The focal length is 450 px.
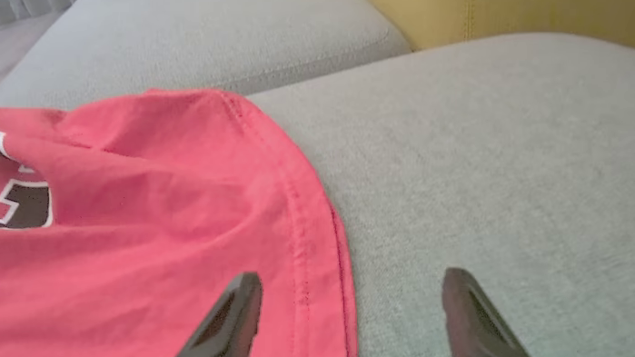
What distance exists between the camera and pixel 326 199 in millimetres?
198

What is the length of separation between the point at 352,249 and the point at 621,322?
0.10 metres

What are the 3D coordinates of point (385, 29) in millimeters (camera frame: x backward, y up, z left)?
(-561, 175, -82)

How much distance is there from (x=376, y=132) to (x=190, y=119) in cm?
10.7

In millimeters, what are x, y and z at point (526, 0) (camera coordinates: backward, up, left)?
(-482, 184, -217)

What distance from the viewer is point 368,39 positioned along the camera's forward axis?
0.54 meters

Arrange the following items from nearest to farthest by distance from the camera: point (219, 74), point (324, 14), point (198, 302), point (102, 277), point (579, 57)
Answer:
point (198, 302) → point (102, 277) → point (579, 57) → point (219, 74) → point (324, 14)

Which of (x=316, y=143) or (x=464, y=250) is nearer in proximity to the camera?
(x=464, y=250)

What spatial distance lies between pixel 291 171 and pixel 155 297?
3.40 inches

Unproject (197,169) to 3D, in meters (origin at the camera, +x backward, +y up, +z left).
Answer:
(-0.245, 0.004, 0.063)

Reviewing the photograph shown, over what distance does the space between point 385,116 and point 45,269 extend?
19.6cm

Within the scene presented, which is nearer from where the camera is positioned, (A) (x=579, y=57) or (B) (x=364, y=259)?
(B) (x=364, y=259)

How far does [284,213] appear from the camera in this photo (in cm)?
19.2

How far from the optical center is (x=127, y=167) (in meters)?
0.21

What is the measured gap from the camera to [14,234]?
0.677 ft

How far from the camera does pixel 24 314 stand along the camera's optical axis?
17.4cm

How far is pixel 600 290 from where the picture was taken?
0.15m

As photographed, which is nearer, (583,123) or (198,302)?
(198,302)

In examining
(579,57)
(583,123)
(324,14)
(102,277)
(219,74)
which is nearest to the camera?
(102,277)

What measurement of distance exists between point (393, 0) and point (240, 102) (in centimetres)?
40.6

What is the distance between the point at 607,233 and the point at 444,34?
41.0cm

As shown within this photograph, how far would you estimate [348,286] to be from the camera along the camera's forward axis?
16.2cm

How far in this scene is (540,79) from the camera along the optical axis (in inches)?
11.54
